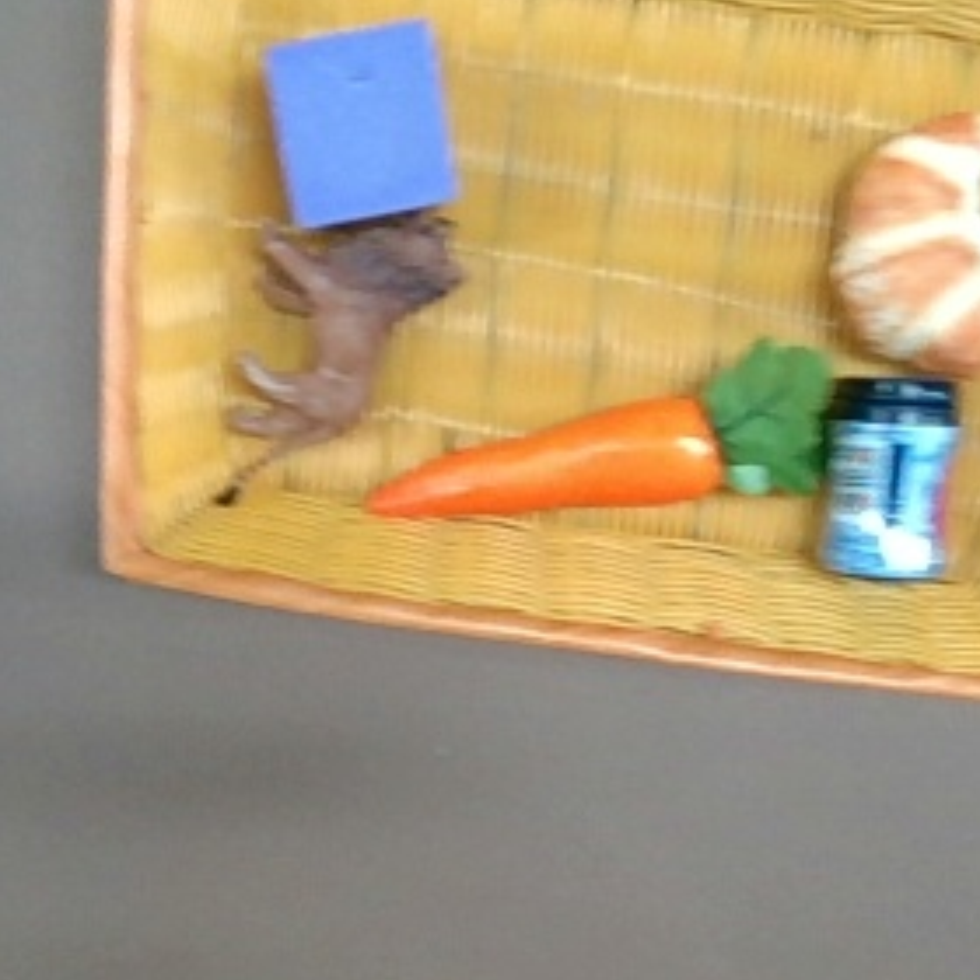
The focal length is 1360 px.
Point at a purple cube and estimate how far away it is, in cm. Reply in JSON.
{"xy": [362, 124], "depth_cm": 47.9}
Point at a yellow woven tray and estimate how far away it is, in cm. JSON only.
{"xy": [687, 19], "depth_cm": 52.8}
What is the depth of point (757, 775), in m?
0.60
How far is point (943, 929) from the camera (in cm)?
61.2
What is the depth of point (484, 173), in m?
0.54
